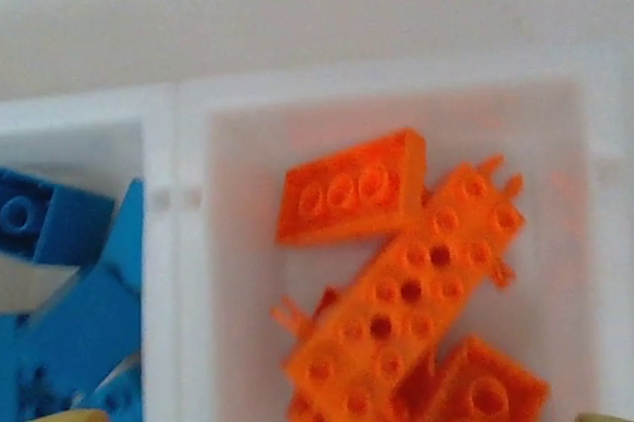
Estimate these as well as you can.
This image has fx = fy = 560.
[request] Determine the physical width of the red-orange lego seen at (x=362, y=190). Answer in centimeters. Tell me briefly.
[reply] For the red-orange lego seen at (x=362, y=190), the width is 3.0 cm.
